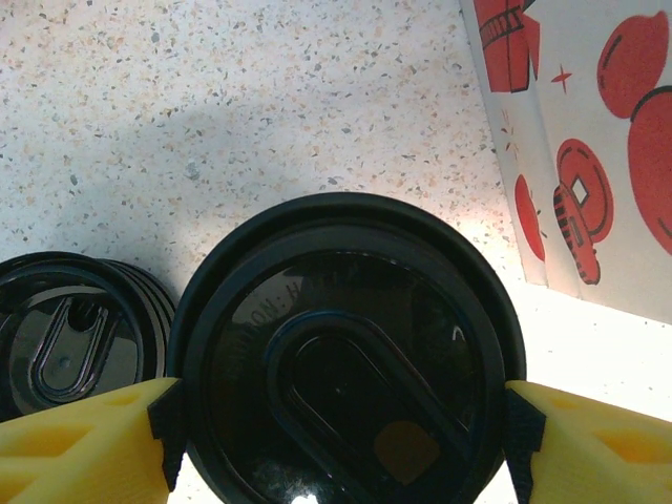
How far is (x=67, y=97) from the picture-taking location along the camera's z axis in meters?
0.212

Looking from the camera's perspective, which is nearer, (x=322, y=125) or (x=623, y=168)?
(x=623, y=168)

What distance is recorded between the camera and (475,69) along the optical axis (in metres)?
0.204

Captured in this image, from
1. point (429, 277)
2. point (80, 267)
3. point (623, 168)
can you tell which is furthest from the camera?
point (80, 267)

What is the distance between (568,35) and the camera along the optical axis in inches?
4.62

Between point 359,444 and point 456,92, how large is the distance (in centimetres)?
17.8

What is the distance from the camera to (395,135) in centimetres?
20.6

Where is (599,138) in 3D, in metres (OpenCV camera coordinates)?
(0.075, -0.032, 0.115)

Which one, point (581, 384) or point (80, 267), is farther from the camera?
point (581, 384)

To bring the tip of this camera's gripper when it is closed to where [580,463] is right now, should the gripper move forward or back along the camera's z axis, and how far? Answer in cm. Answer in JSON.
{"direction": "back", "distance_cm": 3.1}

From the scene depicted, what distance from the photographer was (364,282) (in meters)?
0.083

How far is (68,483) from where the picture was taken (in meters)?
0.056

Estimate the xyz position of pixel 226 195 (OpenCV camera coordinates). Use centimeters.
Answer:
(-5.6, -2.9, 21.0)

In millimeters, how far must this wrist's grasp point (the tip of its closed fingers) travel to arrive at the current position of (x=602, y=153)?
100

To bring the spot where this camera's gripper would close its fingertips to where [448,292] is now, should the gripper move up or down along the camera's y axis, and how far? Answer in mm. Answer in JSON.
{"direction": "up", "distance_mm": 26}

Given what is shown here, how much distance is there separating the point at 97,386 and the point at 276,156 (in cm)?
13.4

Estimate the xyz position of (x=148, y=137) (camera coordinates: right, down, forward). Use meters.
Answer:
(-0.097, -0.059, 0.211)

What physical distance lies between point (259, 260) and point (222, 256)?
0.014m

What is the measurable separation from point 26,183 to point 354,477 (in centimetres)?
22.9

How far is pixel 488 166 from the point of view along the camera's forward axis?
20.5 centimetres

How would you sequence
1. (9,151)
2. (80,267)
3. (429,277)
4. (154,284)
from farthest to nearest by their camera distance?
1. (9,151)
2. (154,284)
3. (80,267)
4. (429,277)

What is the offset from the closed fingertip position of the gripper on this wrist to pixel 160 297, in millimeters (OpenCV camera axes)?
(-81, -13, 90)

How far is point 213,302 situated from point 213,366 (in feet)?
0.047

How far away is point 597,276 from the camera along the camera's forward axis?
0.136 metres

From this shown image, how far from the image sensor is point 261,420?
8.7 centimetres

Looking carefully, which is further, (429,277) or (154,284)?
(154,284)

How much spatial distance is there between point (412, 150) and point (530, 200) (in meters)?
0.062
